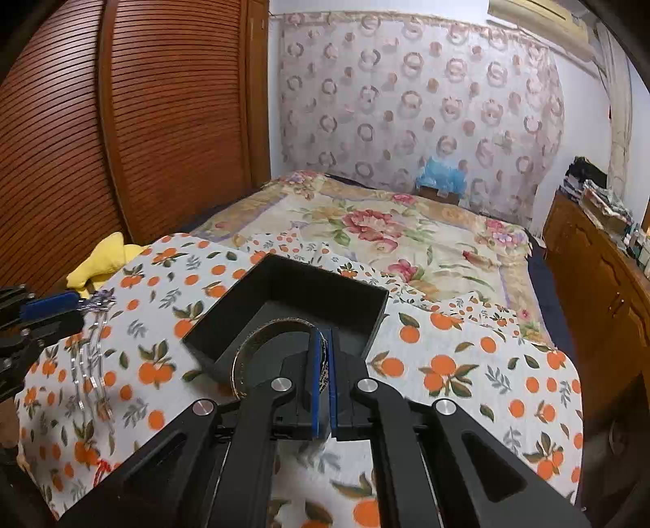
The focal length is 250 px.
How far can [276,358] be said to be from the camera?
0.714 feet

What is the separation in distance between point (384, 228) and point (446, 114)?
1239 millimetres

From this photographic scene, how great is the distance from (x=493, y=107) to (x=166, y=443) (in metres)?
2.09

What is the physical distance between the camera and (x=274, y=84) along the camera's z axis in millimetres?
1671

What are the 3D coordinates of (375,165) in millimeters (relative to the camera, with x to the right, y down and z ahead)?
(422, -877, 1856)

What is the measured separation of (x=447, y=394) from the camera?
0.622ft

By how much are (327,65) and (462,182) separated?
4.581 feet

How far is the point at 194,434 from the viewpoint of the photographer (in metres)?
0.05

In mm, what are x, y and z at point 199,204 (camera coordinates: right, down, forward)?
(-555, -311, 989)

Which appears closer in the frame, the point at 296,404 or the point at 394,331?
the point at 296,404

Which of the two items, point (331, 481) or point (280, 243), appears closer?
point (331, 481)

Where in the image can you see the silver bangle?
(257,342)

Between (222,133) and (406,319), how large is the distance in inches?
44.68

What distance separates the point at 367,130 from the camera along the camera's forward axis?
1.70m

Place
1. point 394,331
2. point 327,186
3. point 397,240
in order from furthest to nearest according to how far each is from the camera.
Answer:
point 327,186 → point 397,240 → point 394,331

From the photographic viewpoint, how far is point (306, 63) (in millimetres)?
1498

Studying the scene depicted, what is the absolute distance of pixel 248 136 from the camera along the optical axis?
110.5 centimetres

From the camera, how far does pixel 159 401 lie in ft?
0.58
